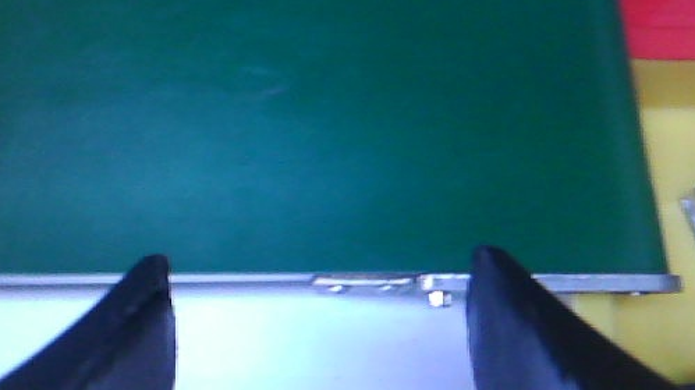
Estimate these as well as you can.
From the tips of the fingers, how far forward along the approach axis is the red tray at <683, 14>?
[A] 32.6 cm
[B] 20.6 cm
[B] 20.6 cm

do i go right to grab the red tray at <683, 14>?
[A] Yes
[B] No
[A] Yes

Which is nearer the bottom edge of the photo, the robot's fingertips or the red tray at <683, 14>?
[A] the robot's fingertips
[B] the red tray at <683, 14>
[A] the robot's fingertips

